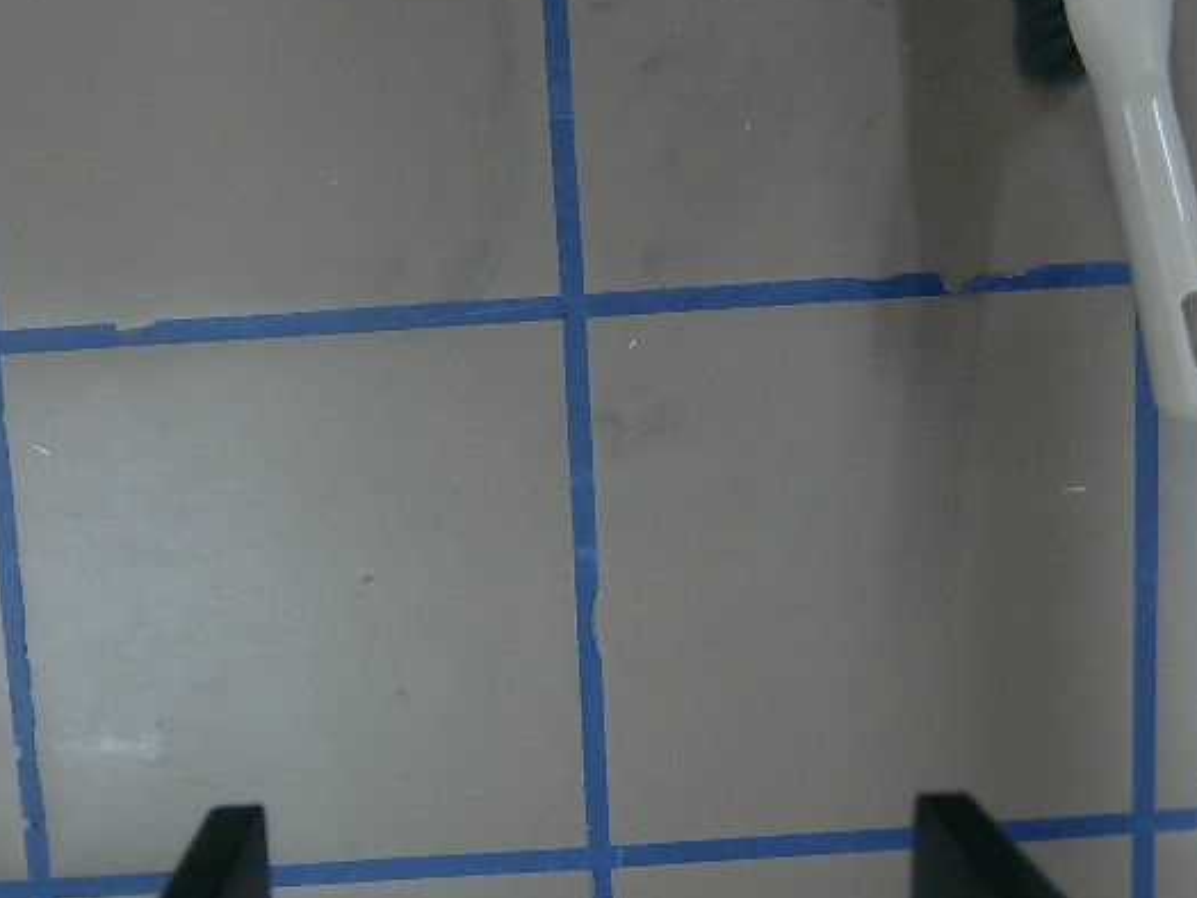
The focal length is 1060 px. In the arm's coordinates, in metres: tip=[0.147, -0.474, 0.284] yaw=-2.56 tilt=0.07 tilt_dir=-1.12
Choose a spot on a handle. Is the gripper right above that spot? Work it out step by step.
Handle: pixel (1182, 320)
Going straight down, the gripper lands at: (535, 559)
Error right in the image ≈ 0.217 m
Error up in the image ≈ 0.088 m
Image right, in the arm's axes = (cos(yaw), sin(yaw)) = (cos(-2.56), sin(-2.56)) = (-0.836, -0.549)
Image up, in the arm's axes = (-sin(yaw), cos(yaw)) = (0.549, -0.836)
Move = error right × image right + error up × image up = 0.217 × (-0.836, -0.549) + 0.088 × (0.549, -0.836) = (-0.133, -0.193) m
Target = tip + move = (0.147, -0.474) + (-0.133, -0.193) = (0.014, -0.667) m
Distance to move = √((-0.133)² + (-0.193)²) = 0.234 m
Lined up (within 0.02 m)? 0.234 ≥ 0.02, so no
